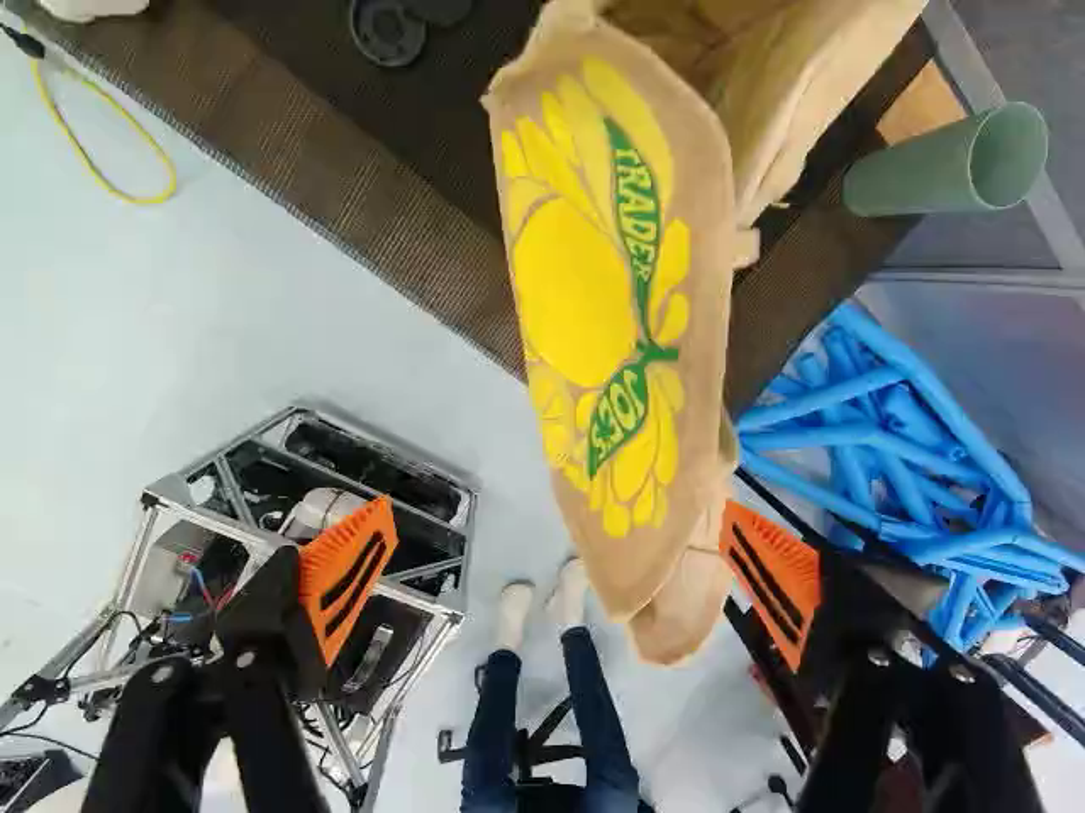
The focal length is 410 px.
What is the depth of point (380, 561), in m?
0.165
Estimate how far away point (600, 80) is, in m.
0.224
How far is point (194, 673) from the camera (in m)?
0.104
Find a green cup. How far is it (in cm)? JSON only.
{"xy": [967, 168], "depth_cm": 34.0}
